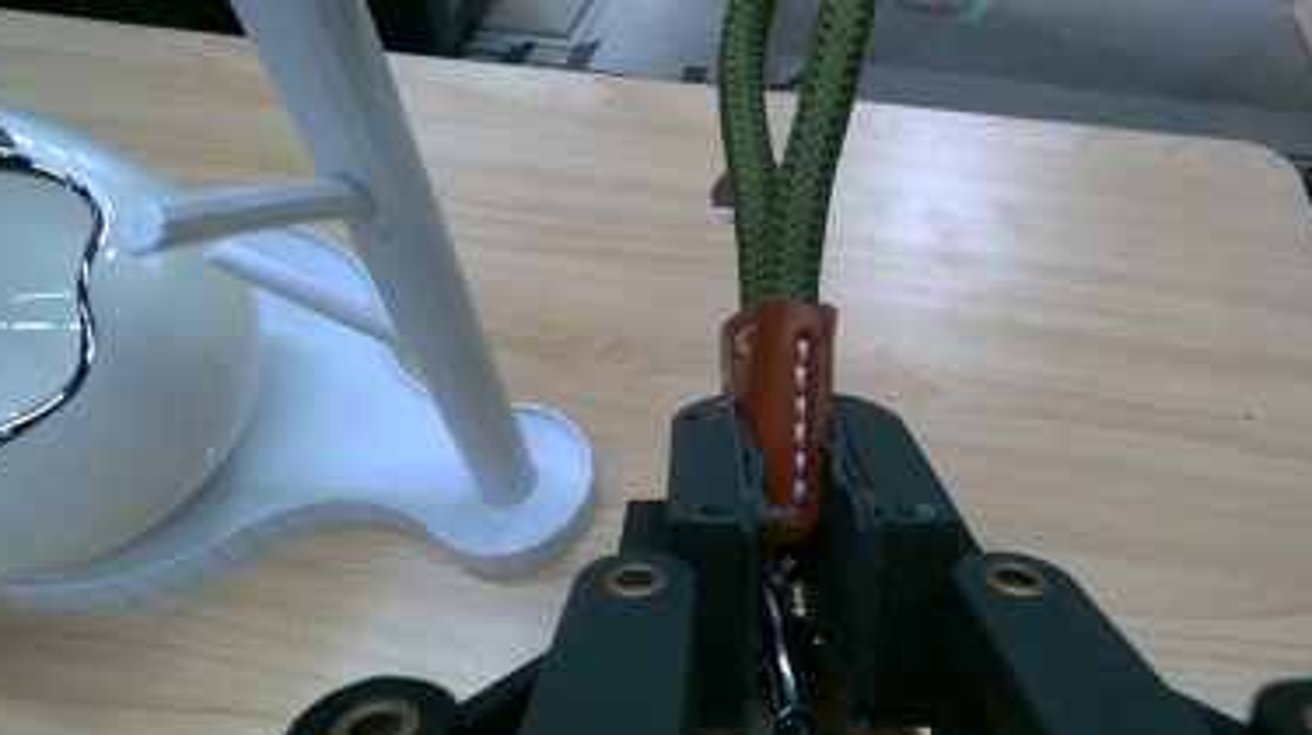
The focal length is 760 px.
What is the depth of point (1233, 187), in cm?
35.3
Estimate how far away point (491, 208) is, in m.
0.351
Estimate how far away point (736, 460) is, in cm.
9.0
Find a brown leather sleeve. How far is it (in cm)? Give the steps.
Location: (785, 393)
Edges: (778, 299), (778, 540)
Size in pixels = 540 - 299 = 241 px
Physical size ≈ 3.0 cm
Distance = focal length * physical size / size in pixels = 760 * 3.0 / 241 = 9.5 cm
